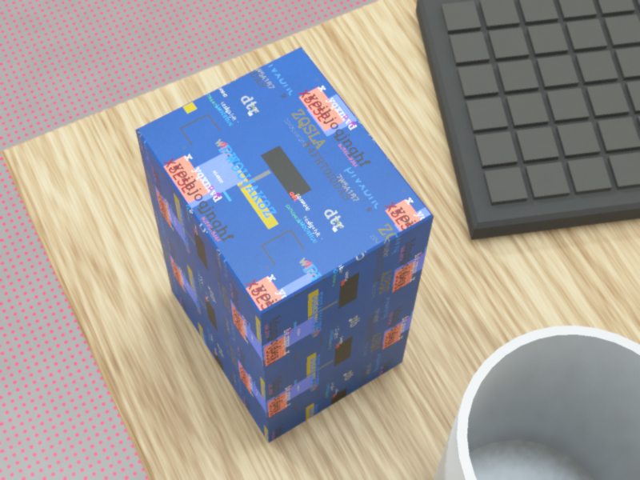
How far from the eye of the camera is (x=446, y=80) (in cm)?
53.3

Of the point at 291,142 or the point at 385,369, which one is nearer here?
the point at 291,142

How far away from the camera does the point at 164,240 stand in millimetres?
443

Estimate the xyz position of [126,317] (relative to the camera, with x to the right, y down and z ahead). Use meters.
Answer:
(-0.083, 0.033, 0.489)

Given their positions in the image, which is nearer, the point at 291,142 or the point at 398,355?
the point at 291,142

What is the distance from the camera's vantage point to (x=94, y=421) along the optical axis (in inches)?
49.84

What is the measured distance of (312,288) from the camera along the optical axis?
0.36 metres

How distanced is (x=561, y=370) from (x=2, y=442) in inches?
38.46

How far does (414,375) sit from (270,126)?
14.5 cm

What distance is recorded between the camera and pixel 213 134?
382 mm

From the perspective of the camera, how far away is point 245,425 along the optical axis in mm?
467

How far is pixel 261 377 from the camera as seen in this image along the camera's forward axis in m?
0.40

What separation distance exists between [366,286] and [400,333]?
0.221 feet

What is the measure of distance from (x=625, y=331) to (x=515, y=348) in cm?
14.3

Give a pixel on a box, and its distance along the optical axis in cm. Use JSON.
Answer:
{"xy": [286, 238], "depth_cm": 36.4}

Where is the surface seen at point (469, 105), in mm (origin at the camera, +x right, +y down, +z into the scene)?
(68, -62, 523)

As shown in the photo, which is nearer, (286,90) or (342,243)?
(342,243)

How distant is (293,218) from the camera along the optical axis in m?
0.37
